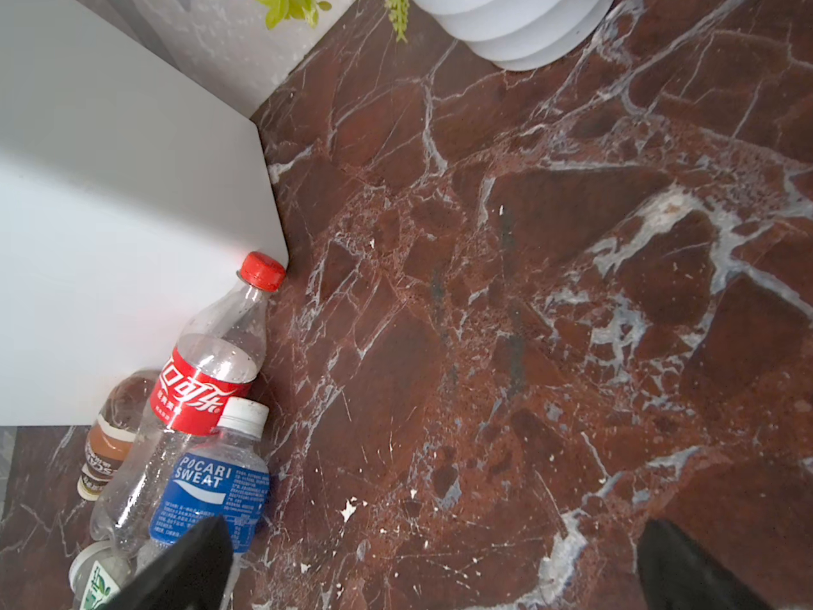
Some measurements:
Query: How far the fingers are from the red-label bottle at 192,395 (centimetres)? Return JSON.
Result: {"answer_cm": 27.1}
Query: What distance is the blue-label bottle at 212,497 from the robot's fingertips (centimetres)? Return JSON.
Result: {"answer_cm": 23.0}
